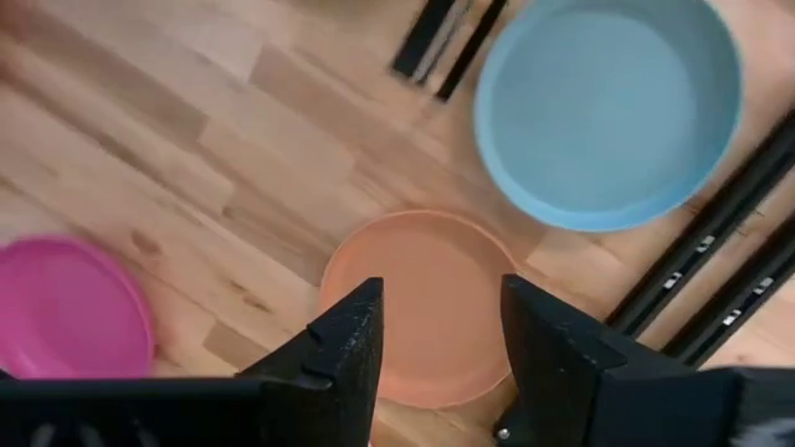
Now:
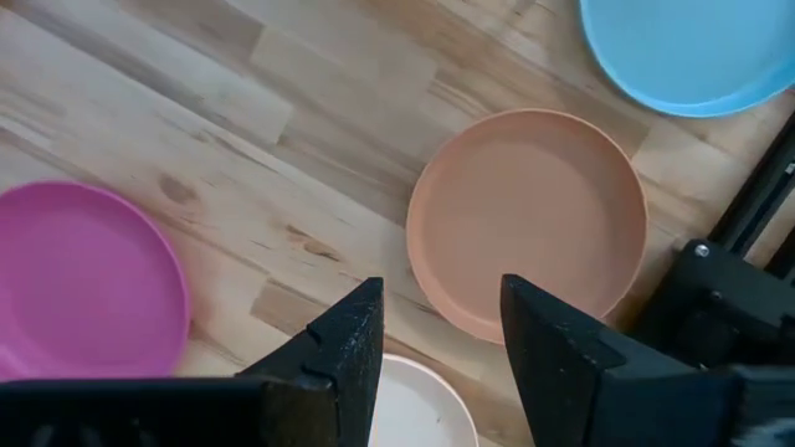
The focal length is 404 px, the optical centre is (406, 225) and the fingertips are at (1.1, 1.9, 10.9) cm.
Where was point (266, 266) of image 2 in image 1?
[214, 310]
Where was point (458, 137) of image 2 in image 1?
[370, 224]
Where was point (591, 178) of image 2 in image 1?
[487, 268]
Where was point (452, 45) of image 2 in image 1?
[369, 142]
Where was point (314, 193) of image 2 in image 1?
[251, 256]
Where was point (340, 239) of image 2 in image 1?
[271, 294]
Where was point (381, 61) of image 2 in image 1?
[308, 151]
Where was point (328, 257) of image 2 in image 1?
[262, 309]
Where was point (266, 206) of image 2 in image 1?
[214, 263]
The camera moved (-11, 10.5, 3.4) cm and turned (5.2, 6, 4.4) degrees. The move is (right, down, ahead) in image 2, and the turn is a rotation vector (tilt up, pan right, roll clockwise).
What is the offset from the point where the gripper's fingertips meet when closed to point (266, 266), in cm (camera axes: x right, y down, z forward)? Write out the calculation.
In image 1: (214, 310)
Lens distortion: small
With the camera's turn undone = (214, 310) rotated by (-5.2, -6, -4.4) degrees = (163, 373)
Disparity in y = 373 - 266 = 107 px
Pixels from centre = 373 - 225 = 148 px
Depth = (focal length · move down - pixels from centre · move ahead) / disparity = (404 · 10.5 - 148 · 3.4) / 107 = (4242 - 503.2) / 107 = 3738.8 / 107 = 34.9 cm
Right of the camera = (x - centre x) · depth / focal length = (266 - 406) · 34.9 / 404 = -12.1 cm
Down from the camera = (y - centre y) · depth / focal length = (266 - 225) · 34.9 / 404 = 3.5 cm
Offset = (right, down, depth) - fingertips = (-12.1, 3.5, 34.9) - (1.1, 1.9, 10.9) = (-13.2, 1.6, 24.0) cm
Would closing now pinch that exact spot? no
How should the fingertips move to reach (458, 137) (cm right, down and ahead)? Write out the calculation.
In image 1: (370, 224)
Lens distortion: small
With the camera's turn undone = (370, 224) rotated by (-5.2, -6, -4.4) degrees = (328, 265)
Disparity in x = 328 - 458 = -130 px
Pixels from centre = 328 - 406 = -78 px
Depth = (focal length · move right - pixels from centre · move ahead) / disparity = (404 · (-11) - (-78) · 3.4) / (-130) = (-4444 - (-265.2)) / (-130) = -4178.8 / (-130) = 32.1 cm
Right of the camera = (x - centre x) · depth / focal length = (458 - 406) · 32.1 / 404 = 4.1 cm
Down from the camera = (y - centre y) · depth / focal length = (137 - 225) · 32.1 / 404 = -7.0 cm
Offset = (right, down, depth) - fingertips = (4.1, -7.0, 32.1) - (1.1, 1.9, 10.9) = (3.0, -8.9, 21.2) cm
Would closing now pinch that exact spot? no
